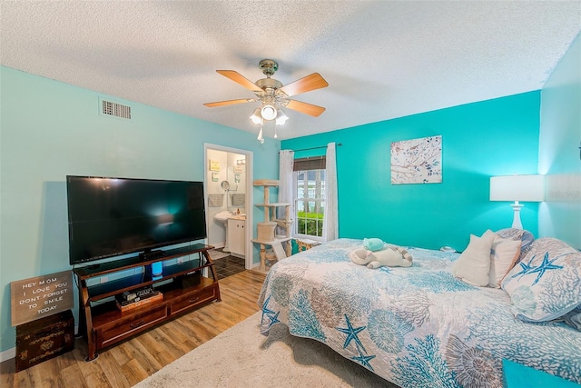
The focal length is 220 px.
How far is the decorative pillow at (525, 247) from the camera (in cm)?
176.3
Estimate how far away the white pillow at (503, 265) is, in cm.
157.7
